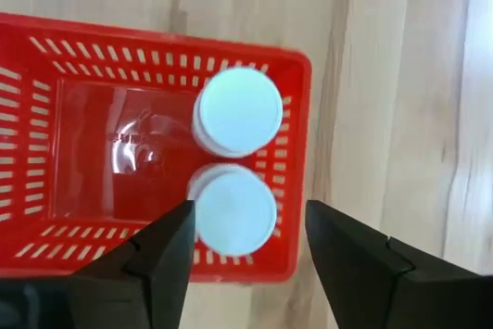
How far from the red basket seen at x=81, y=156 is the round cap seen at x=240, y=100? 109mm.
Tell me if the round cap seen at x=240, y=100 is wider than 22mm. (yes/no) Yes.
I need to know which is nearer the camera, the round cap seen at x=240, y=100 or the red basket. The round cap.
